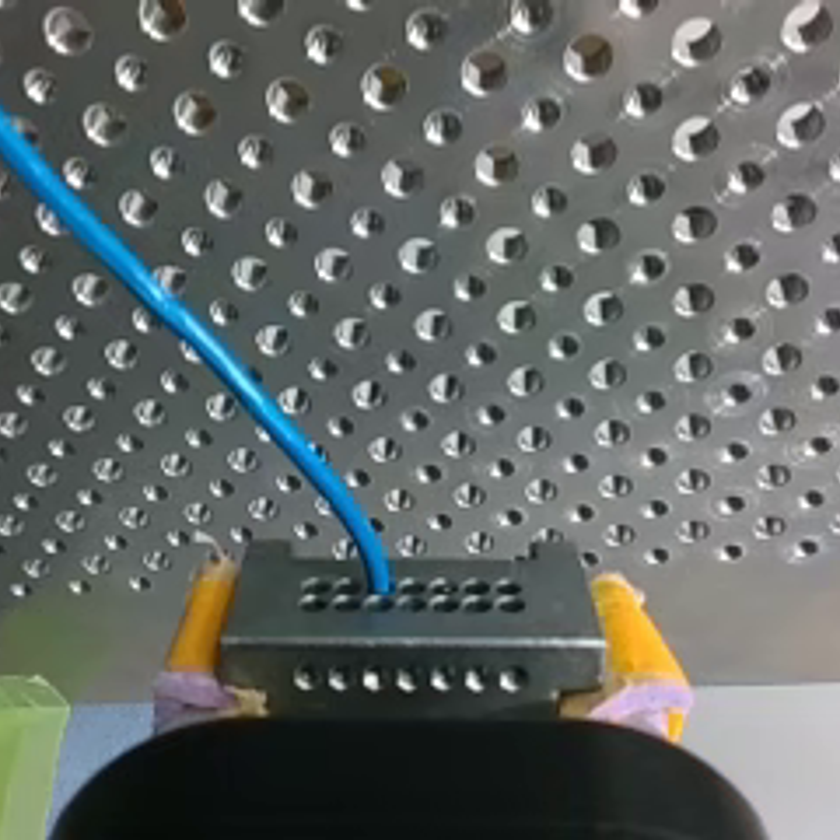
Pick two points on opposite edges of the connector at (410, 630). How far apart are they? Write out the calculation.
Actual span ≈ 4.1 cm
Opposite edges: (222, 626), (603, 635)
Span in pixels = √((603 − 222)² + (635 − 626)²) = 381 px
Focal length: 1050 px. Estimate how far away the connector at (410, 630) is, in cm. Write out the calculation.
Distance = focal length × actual span ÷ span in pixels = 1050 × 4.1 ÷ 381 = 11.3 cm
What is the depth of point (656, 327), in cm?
24.7
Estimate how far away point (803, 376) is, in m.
0.254
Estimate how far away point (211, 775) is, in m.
0.080
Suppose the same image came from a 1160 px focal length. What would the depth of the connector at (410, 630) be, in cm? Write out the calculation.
Distance = focal length × actual span ÷ span in pixels = 1160 × 4.1 ÷ 381 = 12.5 cm
